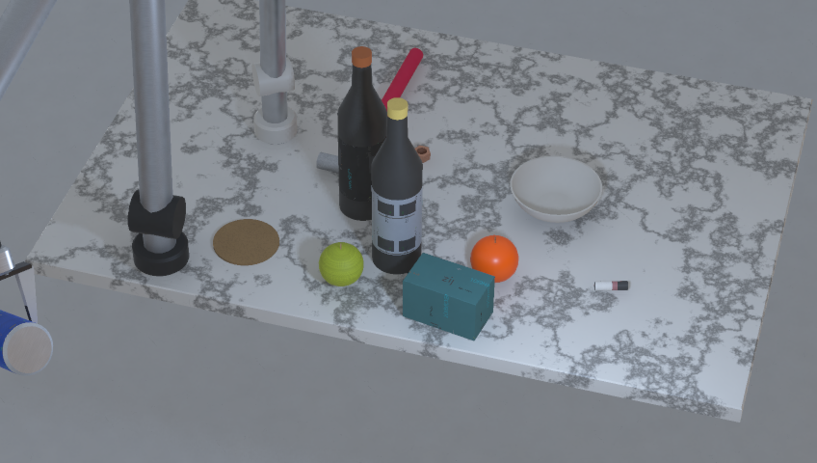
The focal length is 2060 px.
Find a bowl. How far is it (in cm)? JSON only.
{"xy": [556, 188], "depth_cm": 328.2}
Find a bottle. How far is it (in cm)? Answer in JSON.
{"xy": [396, 196], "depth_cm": 303.2}
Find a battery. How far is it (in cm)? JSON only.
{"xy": [611, 285], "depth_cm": 310.5}
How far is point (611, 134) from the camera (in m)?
3.392
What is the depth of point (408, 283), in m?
3.018
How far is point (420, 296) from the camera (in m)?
3.024
